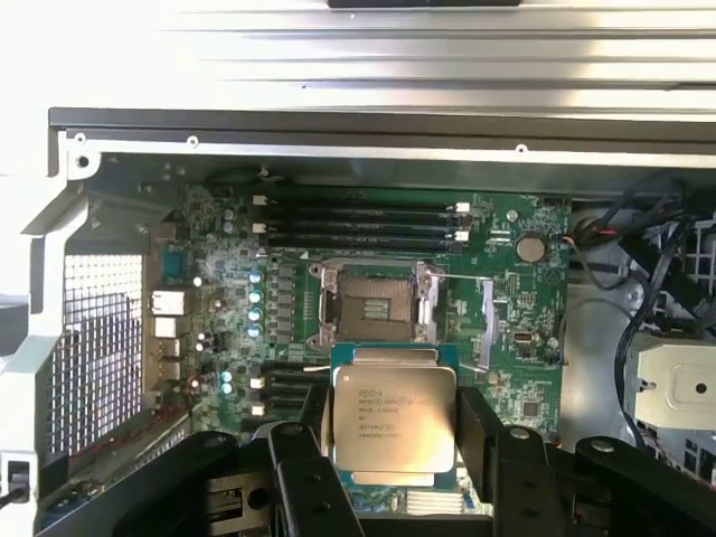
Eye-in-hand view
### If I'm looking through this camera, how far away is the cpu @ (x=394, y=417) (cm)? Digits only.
14.1

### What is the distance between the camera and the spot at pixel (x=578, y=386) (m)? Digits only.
0.343

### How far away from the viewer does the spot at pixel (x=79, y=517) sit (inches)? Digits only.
2.9

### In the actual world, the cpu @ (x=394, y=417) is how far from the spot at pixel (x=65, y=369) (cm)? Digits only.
18.0

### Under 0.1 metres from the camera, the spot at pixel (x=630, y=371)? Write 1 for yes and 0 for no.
0

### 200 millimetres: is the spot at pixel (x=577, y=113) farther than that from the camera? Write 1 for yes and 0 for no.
1

